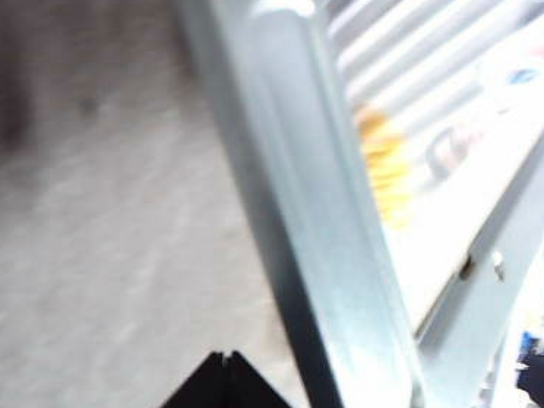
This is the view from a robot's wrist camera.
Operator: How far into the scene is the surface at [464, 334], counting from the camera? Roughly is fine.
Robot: Approx. 198 millimetres.
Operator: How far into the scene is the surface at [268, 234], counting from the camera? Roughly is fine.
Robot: Approx. 115 millimetres.
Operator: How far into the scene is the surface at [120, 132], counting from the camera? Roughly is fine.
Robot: Approx. 172 millimetres.
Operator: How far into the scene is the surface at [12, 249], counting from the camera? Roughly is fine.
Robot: Approx. 147 millimetres.
